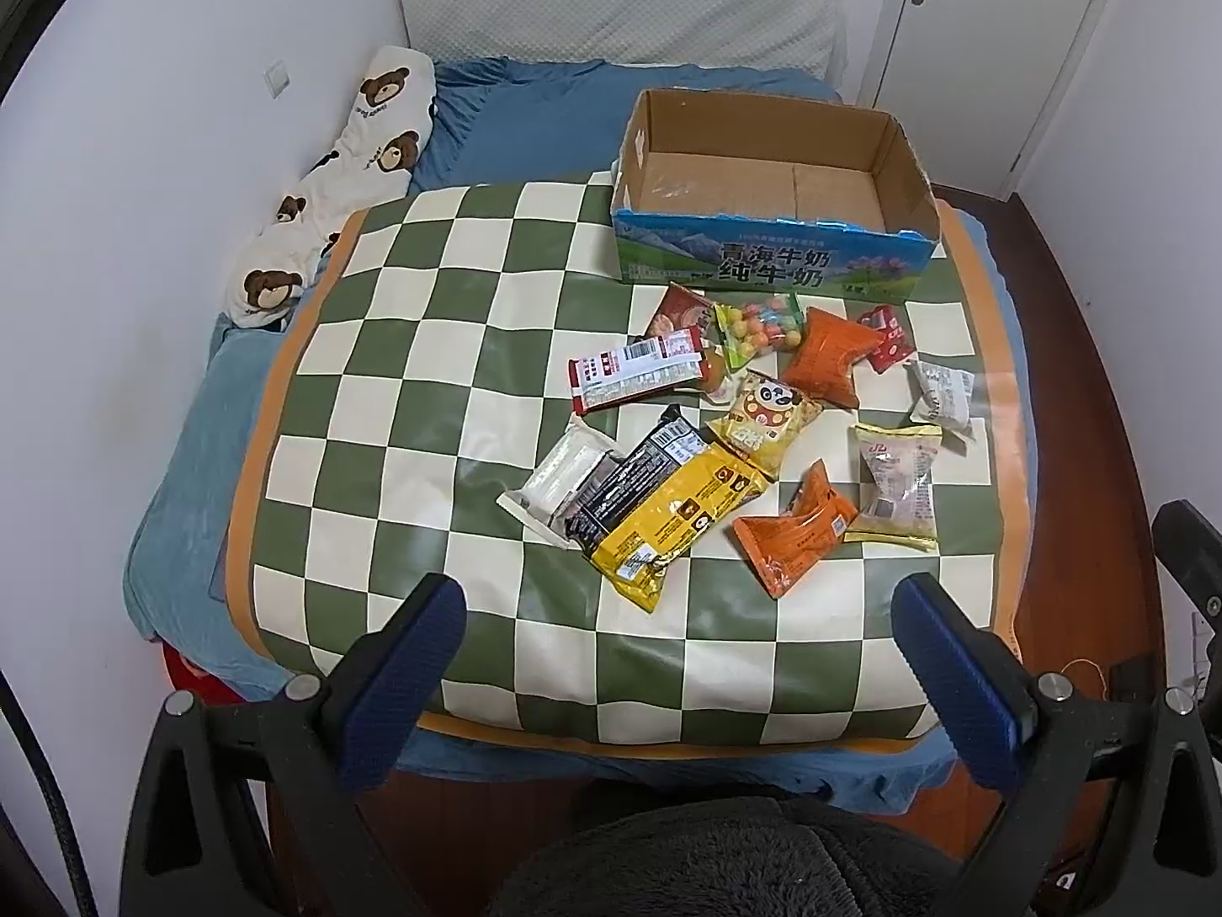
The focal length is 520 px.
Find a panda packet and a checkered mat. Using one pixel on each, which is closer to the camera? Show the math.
Panda packet: at (767, 419), depth: about 46.0 cm
Checkered mat: at (438, 325), depth: about 50.7 cm
Depths: 46.0 < 50.7
Answer: panda packet
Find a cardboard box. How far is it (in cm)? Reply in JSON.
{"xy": [775, 190], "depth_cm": 56.1}
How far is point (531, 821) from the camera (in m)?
0.935
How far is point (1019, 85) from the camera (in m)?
1.286
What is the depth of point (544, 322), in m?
0.507
